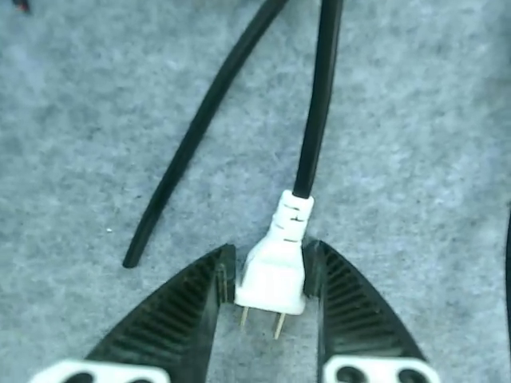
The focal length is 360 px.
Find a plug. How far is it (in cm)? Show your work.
Pixel: (270, 282)
Opposite edges: (246, 261), (303, 266)
Span in pixels = √((303 − 246)² + (266 − 261)²) = 57 px
Real span ≈ 1.8 cm
Depth = focal length × real span / span in pixels = 360 × 1.8 / 57 = 11.4 cm
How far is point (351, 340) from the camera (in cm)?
8.4
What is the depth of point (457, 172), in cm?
10.9
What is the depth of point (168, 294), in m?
0.10
